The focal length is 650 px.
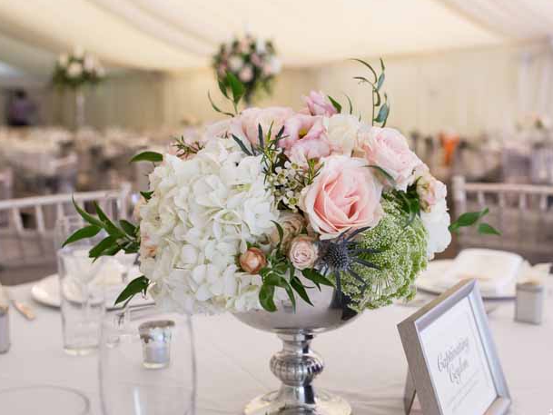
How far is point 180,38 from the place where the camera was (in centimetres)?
1117

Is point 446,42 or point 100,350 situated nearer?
point 100,350

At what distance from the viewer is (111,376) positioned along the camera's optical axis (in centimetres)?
63

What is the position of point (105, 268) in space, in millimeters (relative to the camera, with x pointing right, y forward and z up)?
(-332, 1286, -118)

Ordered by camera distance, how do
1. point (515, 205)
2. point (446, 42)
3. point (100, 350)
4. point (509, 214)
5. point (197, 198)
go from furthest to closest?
point (446, 42) → point (515, 205) → point (509, 214) → point (197, 198) → point (100, 350)

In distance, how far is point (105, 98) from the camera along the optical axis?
18.1 meters

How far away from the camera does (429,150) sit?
894 centimetres

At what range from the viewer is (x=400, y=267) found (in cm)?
83

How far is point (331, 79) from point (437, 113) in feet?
8.87

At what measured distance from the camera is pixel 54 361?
1202 millimetres

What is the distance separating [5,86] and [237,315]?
18899 mm

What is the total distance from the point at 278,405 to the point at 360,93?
13210 mm

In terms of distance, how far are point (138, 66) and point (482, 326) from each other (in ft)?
51.1

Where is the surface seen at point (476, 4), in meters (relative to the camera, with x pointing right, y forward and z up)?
(2.50, 8.10, 2.53)

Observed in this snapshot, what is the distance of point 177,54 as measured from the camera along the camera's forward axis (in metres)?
13.6

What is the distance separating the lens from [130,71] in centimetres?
1749

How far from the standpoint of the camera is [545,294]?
1518 millimetres

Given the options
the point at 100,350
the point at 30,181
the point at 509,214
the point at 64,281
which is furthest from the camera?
the point at 30,181

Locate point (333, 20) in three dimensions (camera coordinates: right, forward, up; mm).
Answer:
(840, 9570, 2742)

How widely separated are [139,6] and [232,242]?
9.33 meters

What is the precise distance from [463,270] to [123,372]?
3.79 ft

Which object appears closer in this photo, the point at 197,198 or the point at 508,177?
the point at 197,198

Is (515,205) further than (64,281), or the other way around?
(515,205)
